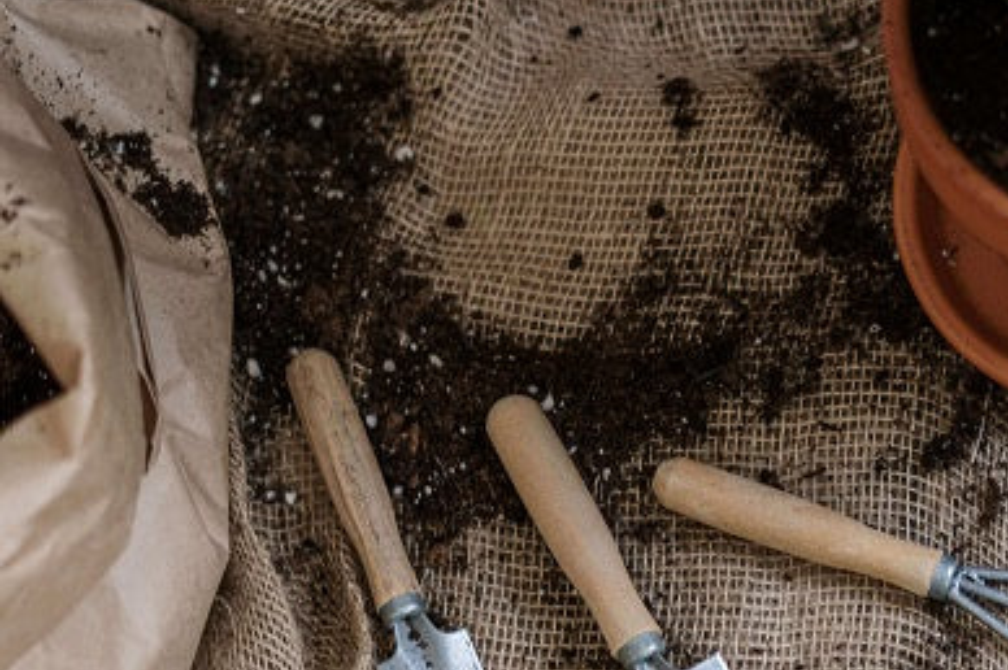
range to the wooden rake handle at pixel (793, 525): 96.4 centimeters
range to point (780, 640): 98.1 centimeters
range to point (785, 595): 98.5 centimeters
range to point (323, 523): 102.6 centimeters
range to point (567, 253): 103.1 centimeters
